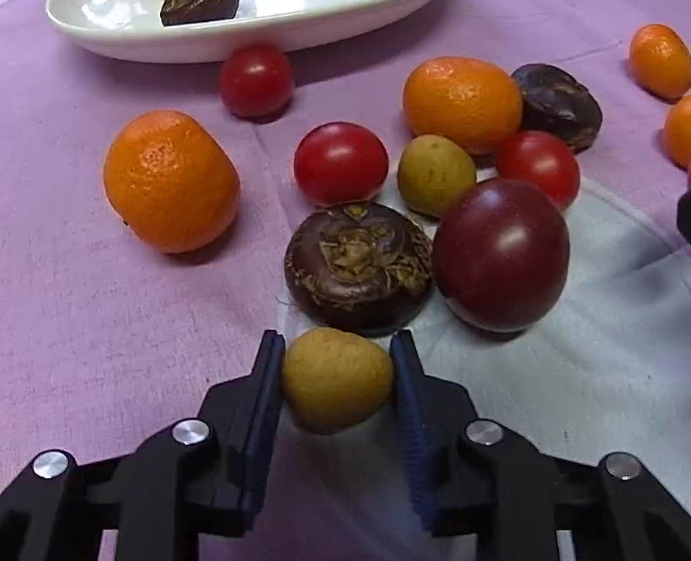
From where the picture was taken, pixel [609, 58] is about 219 millimetres away.
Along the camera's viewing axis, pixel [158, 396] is 124 millimetres out.
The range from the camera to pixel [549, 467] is 69 millimetres.
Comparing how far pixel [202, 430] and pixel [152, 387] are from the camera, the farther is pixel [152, 387].
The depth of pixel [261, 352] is 110 millimetres.
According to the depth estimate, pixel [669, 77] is 186 millimetres from the camera.
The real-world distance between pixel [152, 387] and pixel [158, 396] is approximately 3 millimetres.
